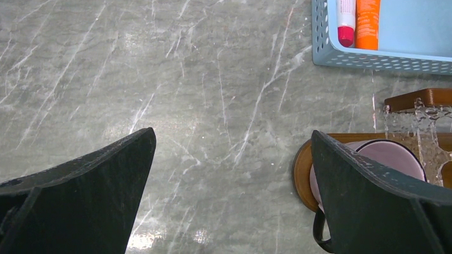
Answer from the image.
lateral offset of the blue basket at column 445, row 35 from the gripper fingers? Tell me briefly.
I'd say 32.3 centimeters right.
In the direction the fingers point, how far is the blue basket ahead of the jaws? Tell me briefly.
Approximately 27.5 centimeters.
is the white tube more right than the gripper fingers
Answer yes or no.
Yes.
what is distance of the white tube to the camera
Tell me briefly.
That's 37.6 centimeters.
